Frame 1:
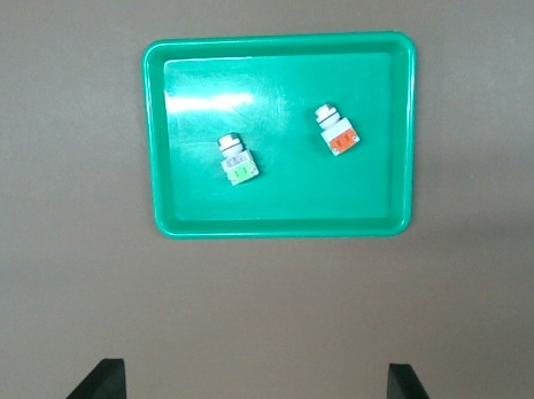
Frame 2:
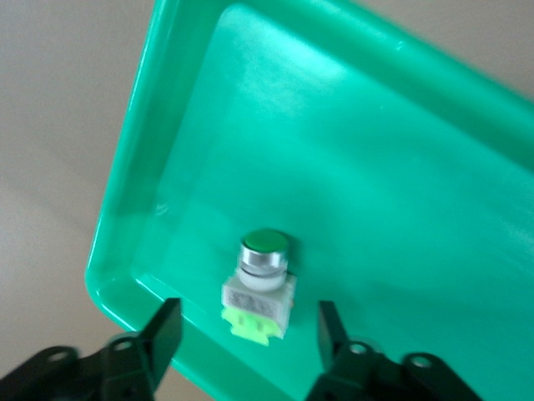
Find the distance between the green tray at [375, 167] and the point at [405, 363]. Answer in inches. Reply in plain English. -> I'd say 3.7 inches.
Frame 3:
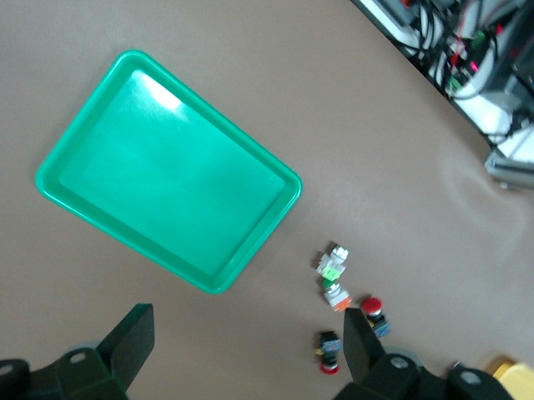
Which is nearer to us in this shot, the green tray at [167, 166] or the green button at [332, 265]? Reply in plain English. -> That would be the green tray.
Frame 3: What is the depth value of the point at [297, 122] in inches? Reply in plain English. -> 21.1 inches from the camera.
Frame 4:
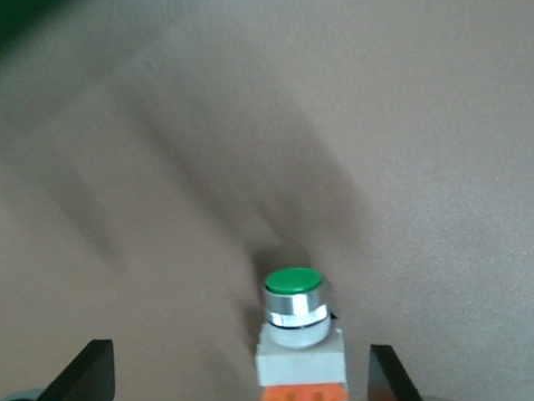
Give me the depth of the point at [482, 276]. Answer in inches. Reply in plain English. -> 7.5 inches.
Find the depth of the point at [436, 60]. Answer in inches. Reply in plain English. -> Depth: 6.8 inches.
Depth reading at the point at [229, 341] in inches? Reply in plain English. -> Maybe 8.3 inches.
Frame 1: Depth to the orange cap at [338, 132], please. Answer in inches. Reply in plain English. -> Looks like 21.8 inches.
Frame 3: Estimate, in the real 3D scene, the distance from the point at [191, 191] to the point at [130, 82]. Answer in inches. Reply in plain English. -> Straight line: 7.2 inches.
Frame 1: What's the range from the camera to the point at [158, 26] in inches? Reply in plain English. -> 22.8 inches, roughly.
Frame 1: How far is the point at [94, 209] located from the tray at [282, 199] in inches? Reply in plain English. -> Roughly 10.3 inches in a straight line.
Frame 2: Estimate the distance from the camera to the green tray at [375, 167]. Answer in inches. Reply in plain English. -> 6.4 inches.
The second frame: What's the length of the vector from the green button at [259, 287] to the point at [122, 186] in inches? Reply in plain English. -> Around 4.1 inches, point to point.
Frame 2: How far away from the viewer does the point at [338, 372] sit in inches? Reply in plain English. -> About 3.7 inches from the camera.
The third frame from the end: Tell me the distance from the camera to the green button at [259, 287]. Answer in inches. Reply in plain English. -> I'd estimate 7.2 inches.
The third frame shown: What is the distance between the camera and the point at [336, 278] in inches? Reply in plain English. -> I'd estimate 24.9 inches.
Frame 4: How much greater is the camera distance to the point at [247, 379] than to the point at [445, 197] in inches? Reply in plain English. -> Something like 1.2 inches.
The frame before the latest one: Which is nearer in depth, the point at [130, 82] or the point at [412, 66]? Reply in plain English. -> The point at [130, 82].
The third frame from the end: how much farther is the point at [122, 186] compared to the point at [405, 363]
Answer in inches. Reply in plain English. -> Around 3.8 inches deeper.
